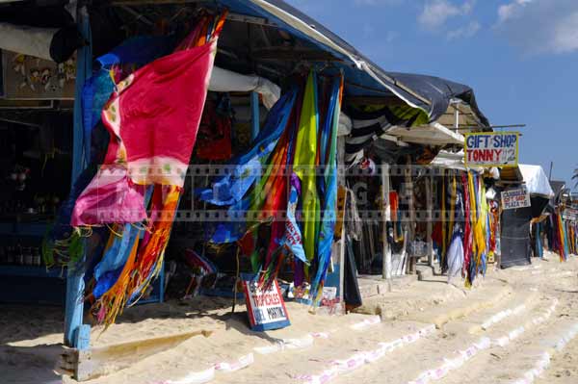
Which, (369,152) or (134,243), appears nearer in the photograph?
(134,243)

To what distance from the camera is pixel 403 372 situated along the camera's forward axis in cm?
588

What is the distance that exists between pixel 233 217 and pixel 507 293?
975 centimetres

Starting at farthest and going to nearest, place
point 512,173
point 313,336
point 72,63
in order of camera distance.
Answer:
1. point 512,173
2. point 313,336
3. point 72,63

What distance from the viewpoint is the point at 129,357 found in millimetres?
4523

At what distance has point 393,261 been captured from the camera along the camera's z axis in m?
11.5

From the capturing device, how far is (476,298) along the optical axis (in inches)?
443

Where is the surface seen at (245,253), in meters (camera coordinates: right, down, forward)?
(-0.41, 0.58, 5.61)

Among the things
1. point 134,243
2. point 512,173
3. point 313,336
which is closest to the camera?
point 134,243

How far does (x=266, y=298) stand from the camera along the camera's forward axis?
652 centimetres

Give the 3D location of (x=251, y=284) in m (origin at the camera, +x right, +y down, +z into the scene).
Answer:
(-0.40, 1.00, 6.43)

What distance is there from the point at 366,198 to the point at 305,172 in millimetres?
5312

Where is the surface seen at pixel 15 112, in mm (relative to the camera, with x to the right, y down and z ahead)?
(-2971, -870, 6461)

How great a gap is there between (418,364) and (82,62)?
4.45 metres

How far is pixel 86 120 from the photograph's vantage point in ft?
12.5

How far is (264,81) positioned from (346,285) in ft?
10.8

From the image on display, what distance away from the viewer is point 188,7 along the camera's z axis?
185 inches

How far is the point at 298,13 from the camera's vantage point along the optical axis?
193 inches

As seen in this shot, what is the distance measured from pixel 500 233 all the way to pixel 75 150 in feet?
58.6

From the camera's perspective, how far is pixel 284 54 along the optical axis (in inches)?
232

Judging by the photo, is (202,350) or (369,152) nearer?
(202,350)

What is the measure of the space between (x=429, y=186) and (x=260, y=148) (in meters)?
7.36

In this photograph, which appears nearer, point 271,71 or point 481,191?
point 271,71
